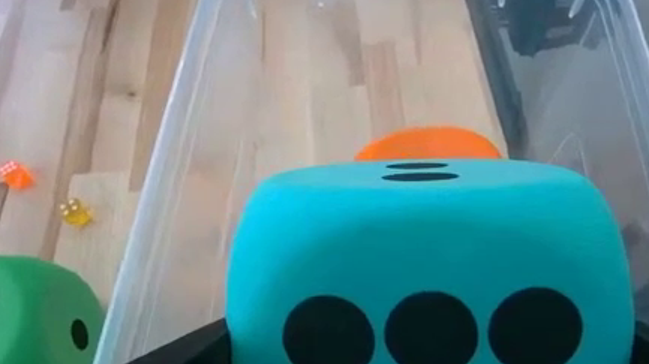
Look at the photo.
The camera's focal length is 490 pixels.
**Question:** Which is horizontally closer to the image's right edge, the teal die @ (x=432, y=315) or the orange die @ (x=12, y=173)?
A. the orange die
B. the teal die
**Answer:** B

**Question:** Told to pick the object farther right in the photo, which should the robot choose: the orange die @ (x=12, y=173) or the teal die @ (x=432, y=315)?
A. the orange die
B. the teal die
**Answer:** B

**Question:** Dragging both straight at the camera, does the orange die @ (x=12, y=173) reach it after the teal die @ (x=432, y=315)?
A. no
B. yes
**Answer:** B

